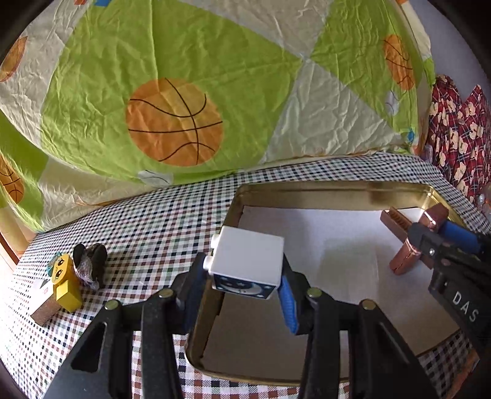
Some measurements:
The white cube block at (x=250, y=261): how wide, in millimeters? Leave out the unit.
=> 38
closer one? the white cube block at (x=250, y=261) / the gold tin tray at (x=307, y=187)
=> white cube block
How far into the scene is the checked cloth at (x=153, y=227), counting from the camera, in millimeters? Leave out the unit.
=> 269
Depth estimate for the green basketball quilt at (x=175, y=92), please. Measure in millimeters. Leave out the unit.
=> 236
